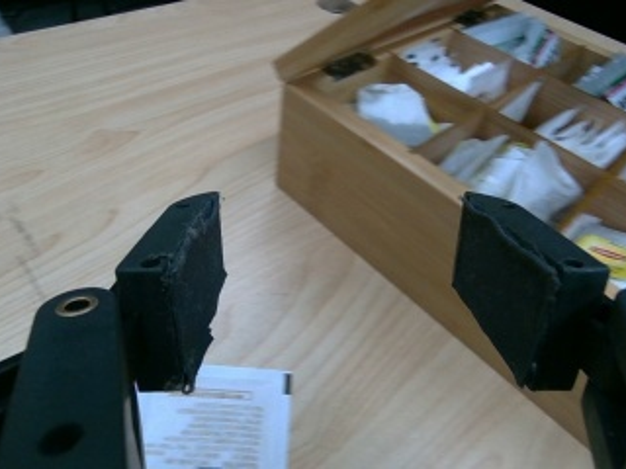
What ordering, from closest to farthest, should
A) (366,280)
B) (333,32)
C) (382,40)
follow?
(333,32) < (366,280) < (382,40)

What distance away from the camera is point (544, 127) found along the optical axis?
0.846 feet

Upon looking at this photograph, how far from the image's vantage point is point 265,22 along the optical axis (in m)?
0.44

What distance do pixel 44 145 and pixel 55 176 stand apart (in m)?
0.03

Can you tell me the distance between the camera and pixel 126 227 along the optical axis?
0.24 m

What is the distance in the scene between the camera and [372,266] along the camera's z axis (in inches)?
9.56

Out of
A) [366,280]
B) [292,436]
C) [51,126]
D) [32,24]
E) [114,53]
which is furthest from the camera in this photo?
[32,24]

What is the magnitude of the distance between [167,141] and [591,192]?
25.7 cm

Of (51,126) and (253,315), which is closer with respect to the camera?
(253,315)

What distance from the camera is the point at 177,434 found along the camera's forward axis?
0.575ft

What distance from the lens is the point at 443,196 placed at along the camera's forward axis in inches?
7.18

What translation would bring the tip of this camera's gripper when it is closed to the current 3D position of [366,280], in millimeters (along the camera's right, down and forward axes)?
(21, 24, 125)

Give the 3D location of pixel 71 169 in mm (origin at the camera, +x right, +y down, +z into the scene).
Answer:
(-154, -42, 269)

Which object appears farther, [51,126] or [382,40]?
[51,126]

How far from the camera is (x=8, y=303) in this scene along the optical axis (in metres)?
0.20

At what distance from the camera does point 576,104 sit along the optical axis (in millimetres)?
259

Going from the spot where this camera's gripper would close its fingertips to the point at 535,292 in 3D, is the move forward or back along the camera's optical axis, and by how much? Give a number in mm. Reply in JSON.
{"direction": "back", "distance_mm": 45}

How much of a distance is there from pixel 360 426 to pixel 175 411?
8.1 centimetres

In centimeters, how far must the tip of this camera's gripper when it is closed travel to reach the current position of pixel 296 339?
11.1

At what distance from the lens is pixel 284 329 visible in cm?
21.2

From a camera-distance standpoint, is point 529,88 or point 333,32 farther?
point 529,88

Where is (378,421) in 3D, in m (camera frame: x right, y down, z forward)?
(0.029, 0.083, 0.188)

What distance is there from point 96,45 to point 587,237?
1.313 feet

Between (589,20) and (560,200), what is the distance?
1.709 feet

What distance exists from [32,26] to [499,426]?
2.12 meters

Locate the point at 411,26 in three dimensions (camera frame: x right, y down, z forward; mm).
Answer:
(63, -133, 270)

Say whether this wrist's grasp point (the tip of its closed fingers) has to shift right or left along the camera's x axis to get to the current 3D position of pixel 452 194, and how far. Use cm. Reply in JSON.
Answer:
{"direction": "right", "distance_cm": 5.0}
